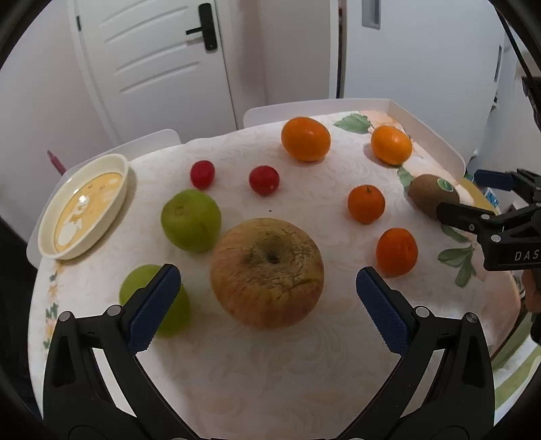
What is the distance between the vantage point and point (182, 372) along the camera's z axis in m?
0.10

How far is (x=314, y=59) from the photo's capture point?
0.35 meters

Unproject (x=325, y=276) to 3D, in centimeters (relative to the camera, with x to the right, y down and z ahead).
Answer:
(3.9, 4.8, 13.7)

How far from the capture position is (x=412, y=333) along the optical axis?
0.05 metres

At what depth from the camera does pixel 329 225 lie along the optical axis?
0.17m

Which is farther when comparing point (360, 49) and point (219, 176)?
point (360, 49)

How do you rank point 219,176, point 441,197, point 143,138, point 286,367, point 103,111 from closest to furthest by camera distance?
point 286,367
point 441,197
point 219,176
point 143,138
point 103,111

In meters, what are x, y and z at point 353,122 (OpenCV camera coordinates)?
(0.126, -0.129, 0.278)

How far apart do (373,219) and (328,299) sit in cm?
7.1

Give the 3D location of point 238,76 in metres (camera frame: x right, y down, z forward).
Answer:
(-0.164, -0.695, 0.936)

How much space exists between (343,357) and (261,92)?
1.19 metres

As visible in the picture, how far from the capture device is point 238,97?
1029 mm

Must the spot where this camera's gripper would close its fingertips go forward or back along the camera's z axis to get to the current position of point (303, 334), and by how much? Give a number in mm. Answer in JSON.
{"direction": "back", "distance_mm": 19}

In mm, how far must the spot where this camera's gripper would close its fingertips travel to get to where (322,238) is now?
51

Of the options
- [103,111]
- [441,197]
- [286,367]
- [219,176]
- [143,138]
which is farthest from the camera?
[103,111]

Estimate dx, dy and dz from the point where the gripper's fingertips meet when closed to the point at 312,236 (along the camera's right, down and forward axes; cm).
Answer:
(3.4, -1.2, 3.0)

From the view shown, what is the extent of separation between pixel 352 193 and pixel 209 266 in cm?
12.2

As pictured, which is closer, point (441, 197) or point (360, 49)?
point (441, 197)

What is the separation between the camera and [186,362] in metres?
0.10

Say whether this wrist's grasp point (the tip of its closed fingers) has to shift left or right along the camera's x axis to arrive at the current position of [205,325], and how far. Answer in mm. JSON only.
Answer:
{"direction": "left", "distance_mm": 43}

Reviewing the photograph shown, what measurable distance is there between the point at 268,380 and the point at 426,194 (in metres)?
0.19

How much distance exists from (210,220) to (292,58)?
1.765 feet

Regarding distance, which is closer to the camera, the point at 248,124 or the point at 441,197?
the point at 441,197

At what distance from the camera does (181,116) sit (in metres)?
1.03

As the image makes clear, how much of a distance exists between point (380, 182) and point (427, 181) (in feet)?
0.17

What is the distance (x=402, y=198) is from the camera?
176 millimetres

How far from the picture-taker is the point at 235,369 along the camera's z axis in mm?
98
